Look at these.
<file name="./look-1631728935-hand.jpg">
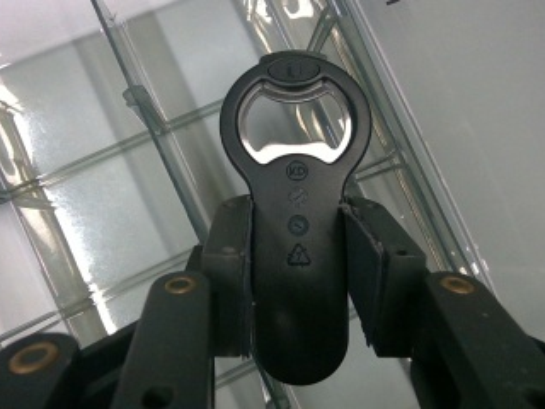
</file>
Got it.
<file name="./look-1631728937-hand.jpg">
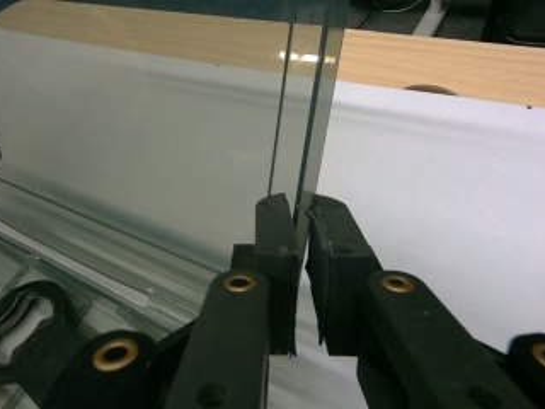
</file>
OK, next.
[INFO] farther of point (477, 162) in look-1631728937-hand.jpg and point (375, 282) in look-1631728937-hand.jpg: Point (477, 162) in look-1631728937-hand.jpg.
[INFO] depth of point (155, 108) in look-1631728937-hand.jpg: 14 centimetres.
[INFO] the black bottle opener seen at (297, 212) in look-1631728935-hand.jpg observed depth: 9 centimetres.
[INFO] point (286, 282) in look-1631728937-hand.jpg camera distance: 8 centimetres.
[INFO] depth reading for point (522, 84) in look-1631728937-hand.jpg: 24 centimetres.
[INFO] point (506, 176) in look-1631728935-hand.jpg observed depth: 16 centimetres.
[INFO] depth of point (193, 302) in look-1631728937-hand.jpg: 14 centimetres.
